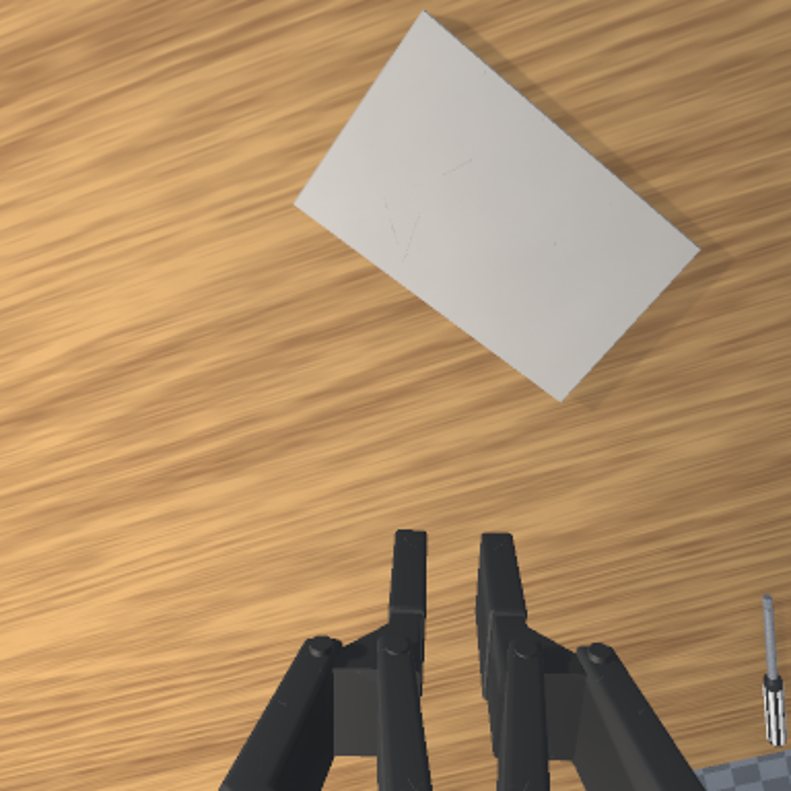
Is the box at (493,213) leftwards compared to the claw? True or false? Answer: False.
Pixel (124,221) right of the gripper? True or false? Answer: False.
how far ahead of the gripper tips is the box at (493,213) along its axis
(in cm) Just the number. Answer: 25.7
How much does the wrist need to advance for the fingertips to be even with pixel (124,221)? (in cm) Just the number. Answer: 28.7
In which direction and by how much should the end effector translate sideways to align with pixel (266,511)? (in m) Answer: 0.126 left
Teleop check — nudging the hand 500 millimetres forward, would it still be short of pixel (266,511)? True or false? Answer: False.
